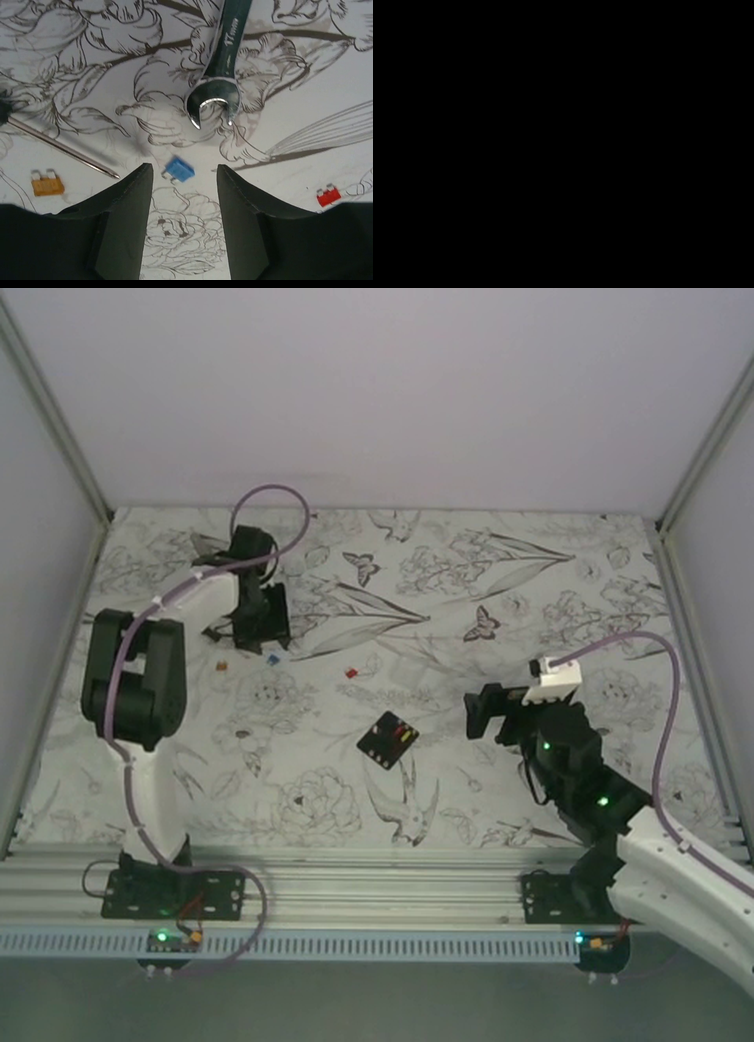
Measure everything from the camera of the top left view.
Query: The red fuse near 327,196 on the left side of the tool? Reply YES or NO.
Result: NO.
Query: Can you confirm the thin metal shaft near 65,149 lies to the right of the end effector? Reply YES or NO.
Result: NO.
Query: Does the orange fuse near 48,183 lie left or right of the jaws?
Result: left
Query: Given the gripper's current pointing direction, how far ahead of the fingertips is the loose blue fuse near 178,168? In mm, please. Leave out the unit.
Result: 8
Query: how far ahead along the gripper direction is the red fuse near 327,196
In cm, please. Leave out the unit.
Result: 1
